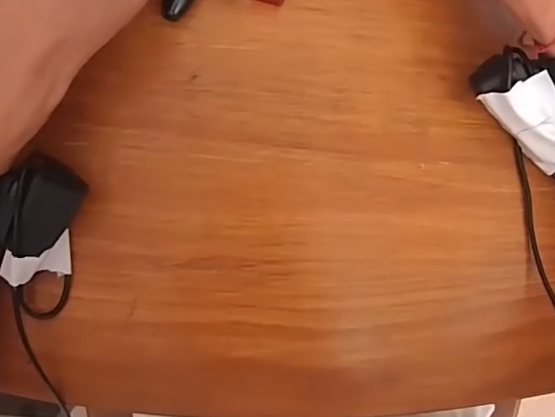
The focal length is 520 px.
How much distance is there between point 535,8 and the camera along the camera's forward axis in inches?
8.87

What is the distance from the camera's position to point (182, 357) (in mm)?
291

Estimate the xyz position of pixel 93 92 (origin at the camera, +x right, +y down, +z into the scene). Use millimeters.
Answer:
(-110, -63, 283)

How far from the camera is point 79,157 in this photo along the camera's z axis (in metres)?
0.283

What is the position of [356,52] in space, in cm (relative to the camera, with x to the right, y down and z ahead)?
(4.6, -9.3, 29.5)

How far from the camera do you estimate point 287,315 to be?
0.296m

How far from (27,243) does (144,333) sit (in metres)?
0.085

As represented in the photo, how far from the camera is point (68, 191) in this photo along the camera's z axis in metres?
0.246

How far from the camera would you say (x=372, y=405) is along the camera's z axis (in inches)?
11.99

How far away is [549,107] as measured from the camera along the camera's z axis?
257mm

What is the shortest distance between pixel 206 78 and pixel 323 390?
0.196m

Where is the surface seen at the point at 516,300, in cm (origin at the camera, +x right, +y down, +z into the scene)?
(15.4, 6.5, 31.2)

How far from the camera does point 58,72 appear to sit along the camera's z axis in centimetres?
21.7

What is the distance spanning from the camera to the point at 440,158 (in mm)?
302
